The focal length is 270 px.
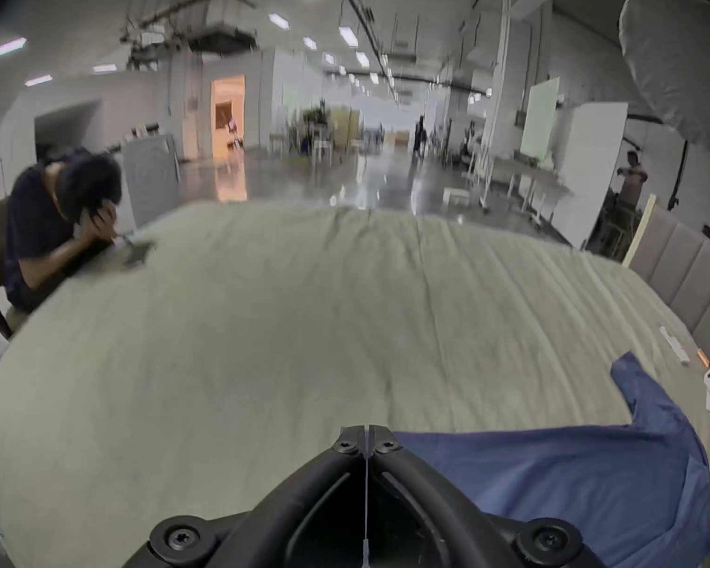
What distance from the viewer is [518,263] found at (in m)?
0.629

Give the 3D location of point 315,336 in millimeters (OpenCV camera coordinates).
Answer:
(-55, 71, 354)

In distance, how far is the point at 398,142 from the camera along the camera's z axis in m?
6.140

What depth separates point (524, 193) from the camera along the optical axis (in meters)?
3.821

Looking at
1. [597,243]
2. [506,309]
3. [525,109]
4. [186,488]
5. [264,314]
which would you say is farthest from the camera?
[525,109]

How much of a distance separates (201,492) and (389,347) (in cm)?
28.2

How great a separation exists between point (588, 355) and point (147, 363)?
2.325ft

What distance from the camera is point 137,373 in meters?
0.266

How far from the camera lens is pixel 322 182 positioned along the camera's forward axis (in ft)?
11.654

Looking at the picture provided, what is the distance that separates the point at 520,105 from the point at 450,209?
381.1cm

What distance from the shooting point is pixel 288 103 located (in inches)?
234.07

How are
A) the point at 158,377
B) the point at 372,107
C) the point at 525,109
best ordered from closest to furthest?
the point at 158,377 → the point at 525,109 → the point at 372,107

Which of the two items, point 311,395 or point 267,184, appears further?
point 267,184

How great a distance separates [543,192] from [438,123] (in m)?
3.835

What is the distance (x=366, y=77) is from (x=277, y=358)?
729.3 cm

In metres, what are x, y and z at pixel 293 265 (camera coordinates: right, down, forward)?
(-0.120, -0.036, 0.514)

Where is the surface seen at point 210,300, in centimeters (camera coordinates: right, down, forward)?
(-24.4, 2.3, 40.8)

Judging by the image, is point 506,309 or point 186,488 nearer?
point 186,488

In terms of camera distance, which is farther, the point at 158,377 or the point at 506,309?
the point at 506,309

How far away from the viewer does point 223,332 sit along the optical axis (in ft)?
1.142

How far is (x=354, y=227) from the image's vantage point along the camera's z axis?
2.335 feet

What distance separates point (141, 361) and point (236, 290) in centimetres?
20.1

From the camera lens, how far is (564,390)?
28.3cm
